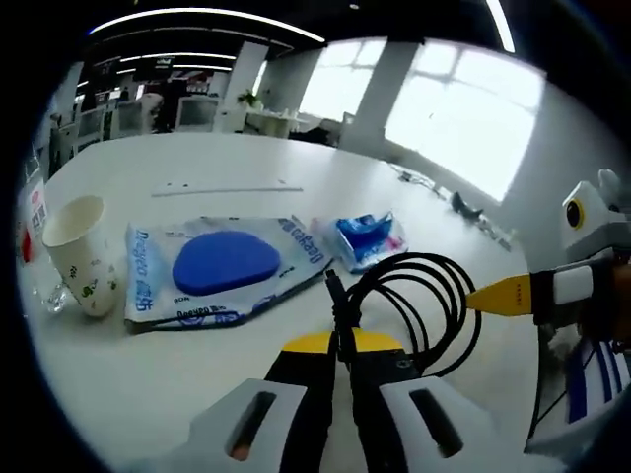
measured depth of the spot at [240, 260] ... 0.19 m.
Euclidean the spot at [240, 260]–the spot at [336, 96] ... 3.89 m.
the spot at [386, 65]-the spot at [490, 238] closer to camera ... The spot at [490, 238].
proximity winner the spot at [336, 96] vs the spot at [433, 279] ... The spot at [433, 279].
